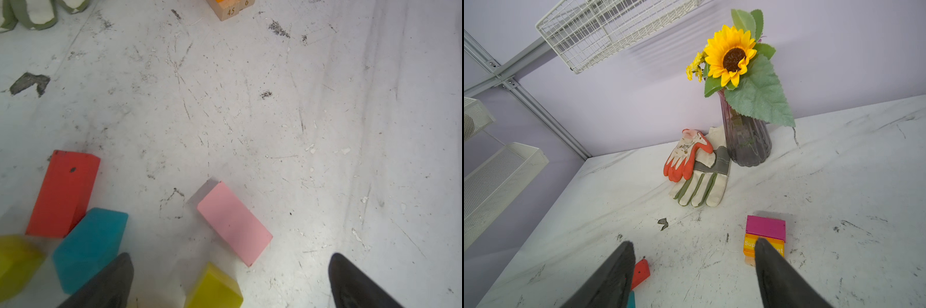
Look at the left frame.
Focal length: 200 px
The camera's distance to the pink bar seen at [235, 223] comes out to 15.8 cm.
Measured end to end, the pink bar seen at [235, 223] is approximately 7.1 cm.
For the pink bar seen at [235, 223], the width is 3.0 cm.
